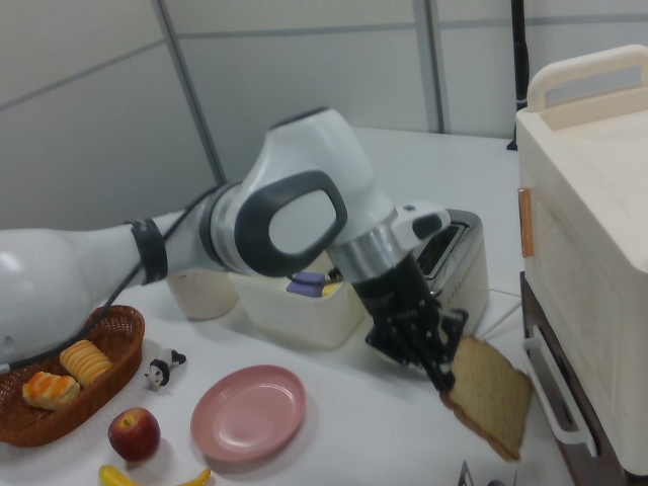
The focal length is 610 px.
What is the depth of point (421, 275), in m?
0.661
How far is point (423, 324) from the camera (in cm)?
66.9
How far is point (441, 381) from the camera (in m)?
0.705
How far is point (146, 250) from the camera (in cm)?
60.8
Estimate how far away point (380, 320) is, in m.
0.660
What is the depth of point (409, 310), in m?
0.646
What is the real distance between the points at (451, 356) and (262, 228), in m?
0.273
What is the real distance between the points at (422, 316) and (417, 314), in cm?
0.6
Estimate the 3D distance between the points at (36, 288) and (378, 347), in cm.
39.4
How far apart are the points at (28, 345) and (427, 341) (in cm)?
40.2
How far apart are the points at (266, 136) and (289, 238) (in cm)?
11.3
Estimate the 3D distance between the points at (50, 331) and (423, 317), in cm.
37.3
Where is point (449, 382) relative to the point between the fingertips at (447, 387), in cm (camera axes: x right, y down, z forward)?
-0.1, -0.9, -1.6
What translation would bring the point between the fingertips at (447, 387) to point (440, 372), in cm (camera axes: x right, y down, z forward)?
-1.1, -2.2, -1.9
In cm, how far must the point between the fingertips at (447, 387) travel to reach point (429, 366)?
4.5
